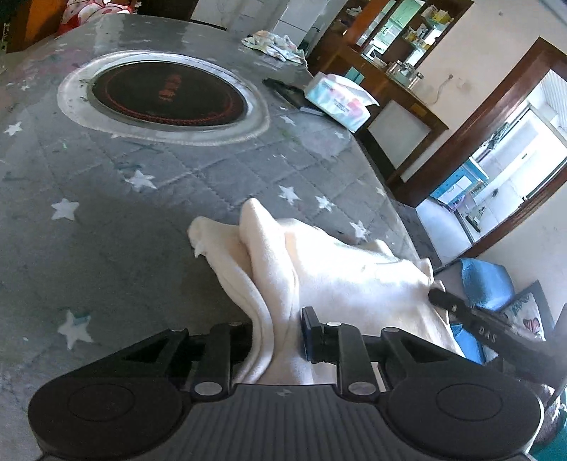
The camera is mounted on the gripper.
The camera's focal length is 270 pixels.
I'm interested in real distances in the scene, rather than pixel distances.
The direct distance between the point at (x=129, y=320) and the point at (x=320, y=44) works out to one hundred seventy-eight inches.
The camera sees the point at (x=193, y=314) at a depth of six inches.
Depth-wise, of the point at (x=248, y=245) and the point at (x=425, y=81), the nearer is the point at (x=248, y=245).
